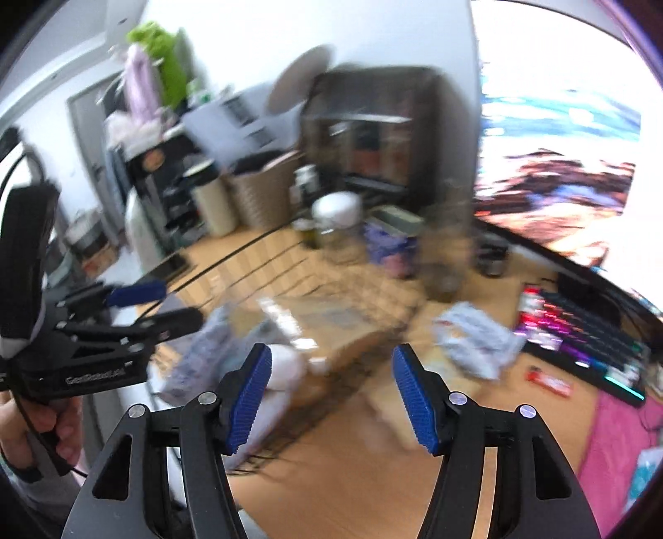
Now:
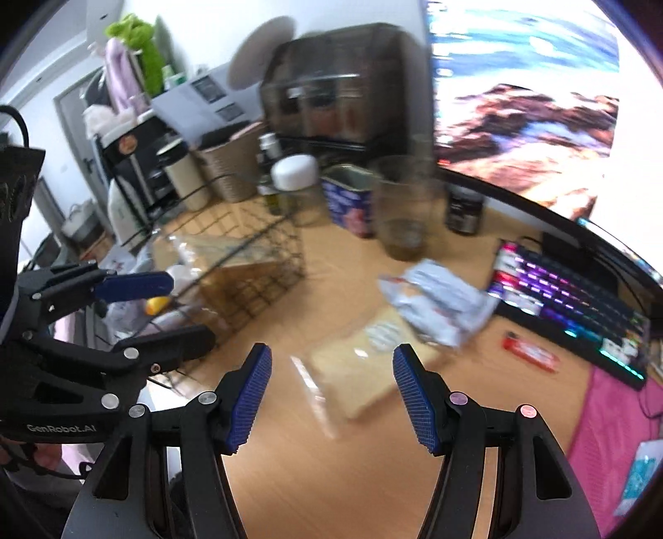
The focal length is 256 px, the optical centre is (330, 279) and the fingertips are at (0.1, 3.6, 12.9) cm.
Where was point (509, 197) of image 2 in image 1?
[536, 247]
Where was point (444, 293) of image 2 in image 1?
[482, 334]
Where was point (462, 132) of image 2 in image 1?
[503, 188]
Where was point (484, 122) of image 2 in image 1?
[524, 180]
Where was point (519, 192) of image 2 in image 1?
[545, 243]
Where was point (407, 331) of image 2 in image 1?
[452, 368]
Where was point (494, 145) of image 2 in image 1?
[529, 202]
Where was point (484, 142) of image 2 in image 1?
[521, 199]
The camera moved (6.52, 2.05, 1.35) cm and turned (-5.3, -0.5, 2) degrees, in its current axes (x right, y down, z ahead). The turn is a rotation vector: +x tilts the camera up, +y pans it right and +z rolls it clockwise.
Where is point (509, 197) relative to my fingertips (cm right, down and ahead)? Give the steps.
Match in image 1: (536, 247)
Lens distortion: too large to triangulate
Depth by eye ~ 23.4 cm
Right of the camera ~ 20.8 cm
Down from the camera ~ -9.5 cm
Offset = (right, down, depth) - fingertips = (20.8, -9.5, 23.4) - (0.1, 3.6, 12.9) = (20.7, -13.1, 10.5) cm
Would closing now pinch that exact spot? no
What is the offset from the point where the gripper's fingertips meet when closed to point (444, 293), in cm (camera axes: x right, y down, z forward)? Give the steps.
Match in image 1: (482, 334)
Lens distortion: too large to triangulate
Depth by eye ~ 26.2 cm
Right of the camera ~ 12.6 cm
Down from the camera ~ 1.6 cm
Offset = (right, down, depth) - fingertips = (12.6, 1.6, 26.2) - (0.1, 3.6, 12.9) = (12.5, -2.0, 13.3) cm
Would closing now pinch that exact spot? no
